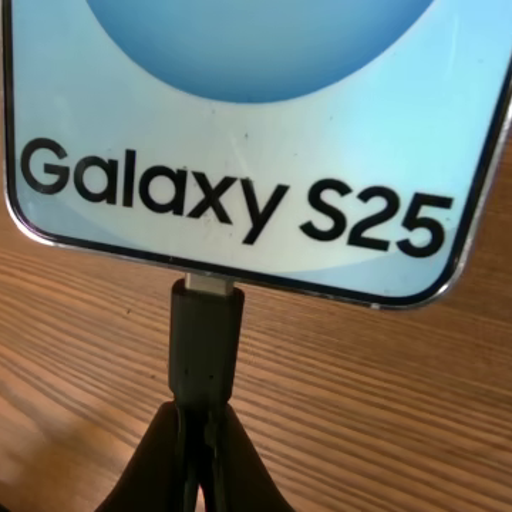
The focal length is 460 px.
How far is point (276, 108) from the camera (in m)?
0.061
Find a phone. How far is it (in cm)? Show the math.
Pixel: (256, 140)
Endpoints: (6, 154), (499, 154)
Span in pixels = 499 - 6 = 493 px
True span: about 6.9 cm
Depth = focal length * true span / span in pixels = 460 * 6.9 / 493 = 6.4 cm
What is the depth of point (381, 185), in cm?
6.0
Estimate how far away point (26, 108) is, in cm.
6.9
